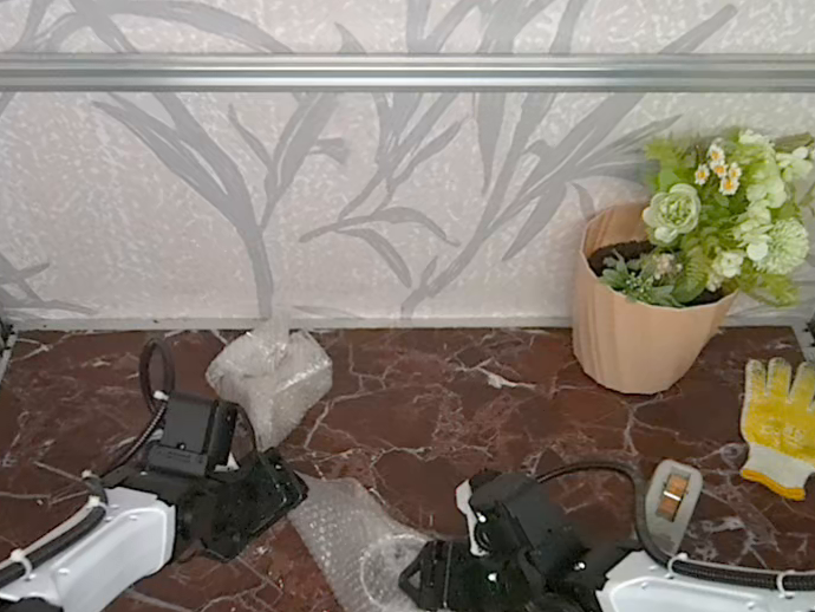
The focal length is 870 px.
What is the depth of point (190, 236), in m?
1.160
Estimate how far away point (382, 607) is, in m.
0.865
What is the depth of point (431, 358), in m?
1.197
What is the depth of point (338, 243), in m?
1.168
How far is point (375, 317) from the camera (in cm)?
126.7
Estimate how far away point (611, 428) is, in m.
1.124
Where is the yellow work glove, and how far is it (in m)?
(784, 427), 1.110 m
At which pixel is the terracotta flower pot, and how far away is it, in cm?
(611, 325), 105.2 cm
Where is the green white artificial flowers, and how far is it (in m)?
(725, 214), 0.967 m
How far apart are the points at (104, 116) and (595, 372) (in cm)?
68.8
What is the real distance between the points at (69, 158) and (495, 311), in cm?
60.9
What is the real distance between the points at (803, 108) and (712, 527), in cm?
50.4
